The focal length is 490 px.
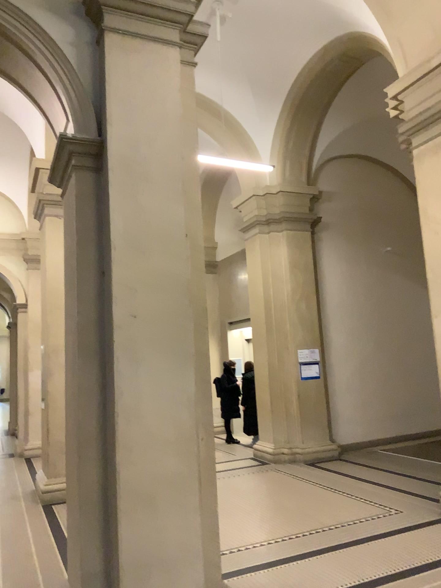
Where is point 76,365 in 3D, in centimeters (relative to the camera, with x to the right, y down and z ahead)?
(-93, 50, 315)

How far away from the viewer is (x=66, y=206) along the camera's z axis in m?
3.48

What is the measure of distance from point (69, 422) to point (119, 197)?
146 centimetres

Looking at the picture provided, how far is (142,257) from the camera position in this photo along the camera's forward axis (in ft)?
10.2

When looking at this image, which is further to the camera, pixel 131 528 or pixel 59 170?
pixel 59 170

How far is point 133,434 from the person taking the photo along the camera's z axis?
2928 mm

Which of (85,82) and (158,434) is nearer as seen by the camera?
(158,434)

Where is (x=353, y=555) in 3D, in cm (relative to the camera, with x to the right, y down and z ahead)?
(111, 222, 405)

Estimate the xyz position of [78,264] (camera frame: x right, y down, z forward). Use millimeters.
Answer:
(-945, -157, 3264)

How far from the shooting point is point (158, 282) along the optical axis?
3.14 m

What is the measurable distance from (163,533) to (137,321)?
50.0 inches

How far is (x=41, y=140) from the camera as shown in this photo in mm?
3834

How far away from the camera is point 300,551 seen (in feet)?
13.7

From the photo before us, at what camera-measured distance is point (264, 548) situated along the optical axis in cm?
425

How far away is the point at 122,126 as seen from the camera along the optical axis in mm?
3211

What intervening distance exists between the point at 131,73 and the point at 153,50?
0.27 meters

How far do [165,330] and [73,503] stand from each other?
119cm

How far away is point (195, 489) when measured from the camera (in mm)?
3068

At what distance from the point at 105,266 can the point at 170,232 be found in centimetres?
48

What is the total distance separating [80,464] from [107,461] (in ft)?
0.74

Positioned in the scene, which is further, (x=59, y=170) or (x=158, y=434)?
(x=59, y=170)
